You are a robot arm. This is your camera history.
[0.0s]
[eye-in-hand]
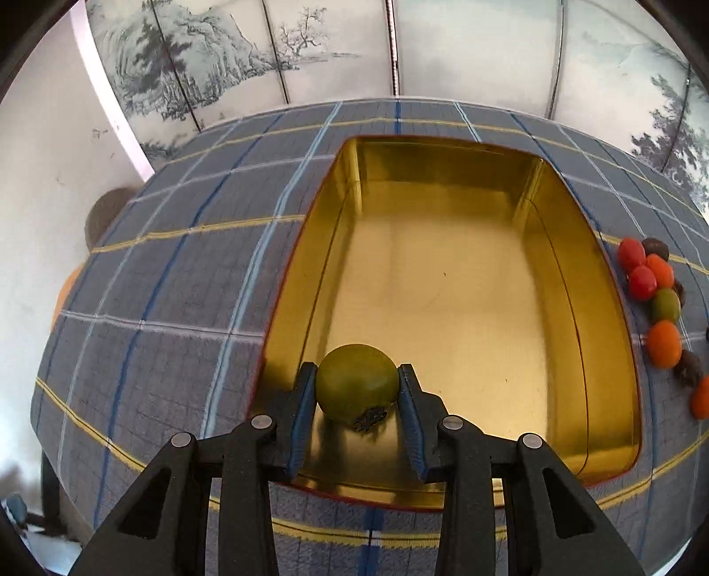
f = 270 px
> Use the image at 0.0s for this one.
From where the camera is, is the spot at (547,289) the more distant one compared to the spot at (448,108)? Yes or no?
no
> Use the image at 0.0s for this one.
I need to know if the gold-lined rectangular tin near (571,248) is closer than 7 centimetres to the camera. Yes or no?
no
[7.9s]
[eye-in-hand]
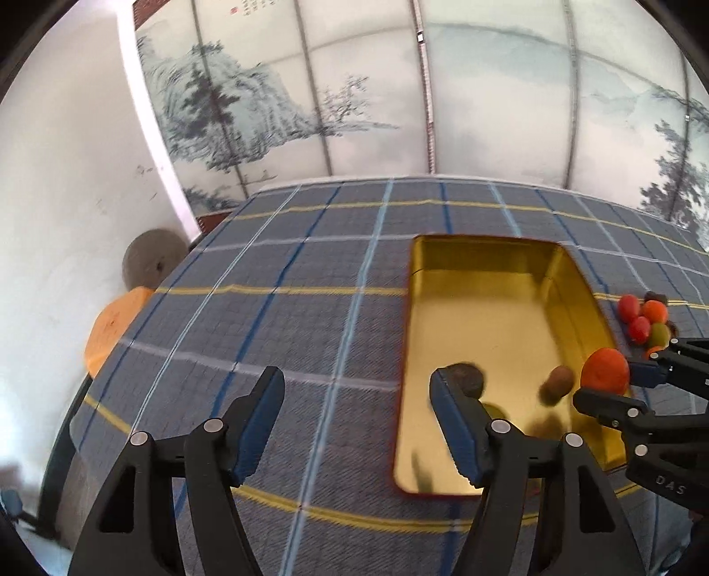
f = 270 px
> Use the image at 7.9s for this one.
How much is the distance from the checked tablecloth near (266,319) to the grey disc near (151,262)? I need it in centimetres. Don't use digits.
one hundred thirty-seven centimetres
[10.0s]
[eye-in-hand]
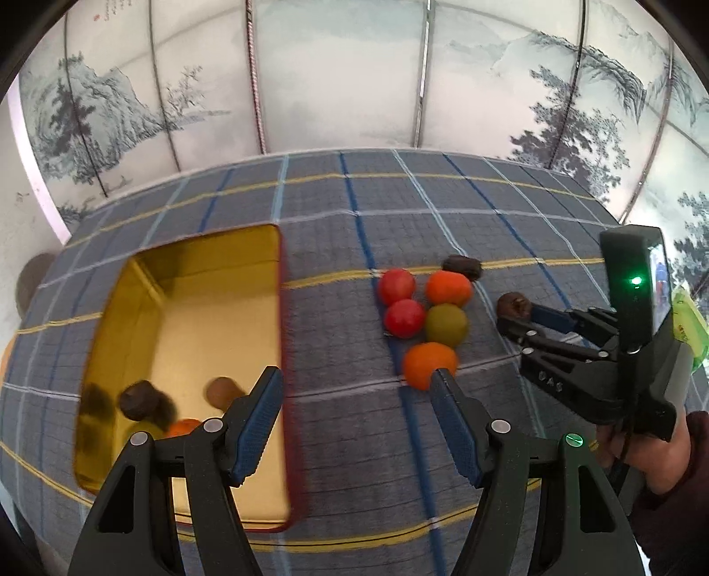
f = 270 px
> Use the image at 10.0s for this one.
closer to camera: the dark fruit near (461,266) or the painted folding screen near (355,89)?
the dark fruit
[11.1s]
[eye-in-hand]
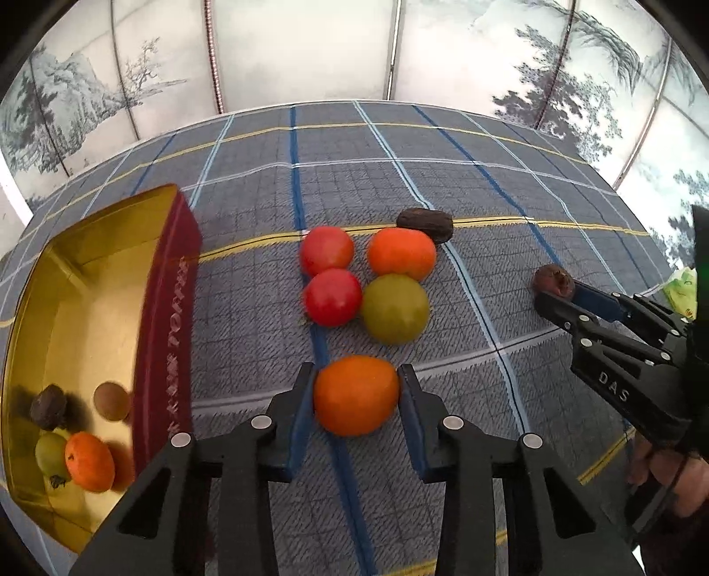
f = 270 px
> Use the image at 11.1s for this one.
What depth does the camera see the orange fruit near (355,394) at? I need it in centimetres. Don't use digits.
ten centimetres
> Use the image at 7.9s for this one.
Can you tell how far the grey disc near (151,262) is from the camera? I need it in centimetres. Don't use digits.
one hundred seventeen centimetres
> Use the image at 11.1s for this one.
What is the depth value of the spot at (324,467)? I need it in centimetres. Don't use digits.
eleven centimetres
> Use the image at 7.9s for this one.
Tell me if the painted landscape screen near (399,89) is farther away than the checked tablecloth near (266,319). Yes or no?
yes
